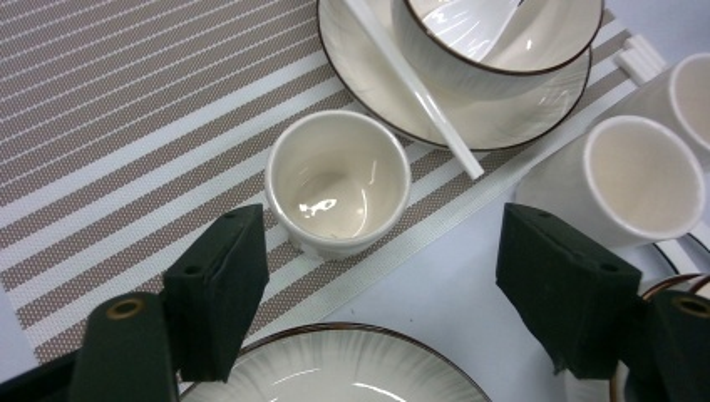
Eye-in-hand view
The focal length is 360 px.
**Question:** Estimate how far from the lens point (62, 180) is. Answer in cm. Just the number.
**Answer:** 20.7

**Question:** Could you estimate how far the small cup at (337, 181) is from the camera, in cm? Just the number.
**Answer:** 22.6

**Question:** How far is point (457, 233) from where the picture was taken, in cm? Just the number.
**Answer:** 22.6

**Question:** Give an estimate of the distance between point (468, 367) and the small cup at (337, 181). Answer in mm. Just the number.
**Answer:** 132

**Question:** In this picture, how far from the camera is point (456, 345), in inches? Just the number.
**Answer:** 8.2

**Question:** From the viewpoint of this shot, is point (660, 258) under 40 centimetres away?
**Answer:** Yes

